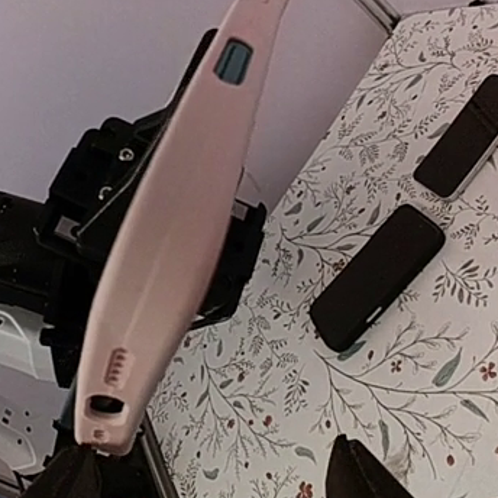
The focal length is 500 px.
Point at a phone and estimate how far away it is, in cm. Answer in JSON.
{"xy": [401, 246], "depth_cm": 43.2}
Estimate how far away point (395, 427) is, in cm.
34.1
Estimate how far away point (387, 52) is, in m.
0.66
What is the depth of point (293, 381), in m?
0.47
